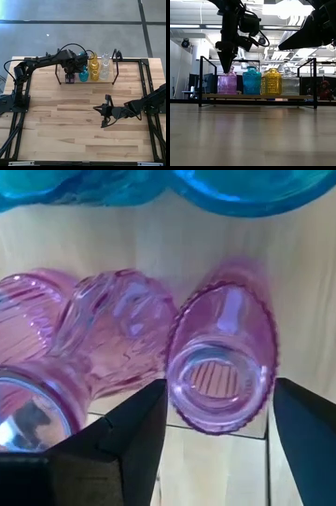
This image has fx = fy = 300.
> How far into the scene is the pink vase at (221, 371), counting from the camera?
Approx. 10.8 centimetres.
> How far above or below the gripper's pointing line is the pink vase at (221, 371) in the wrist camera image?
Up 0.8 centimetres.
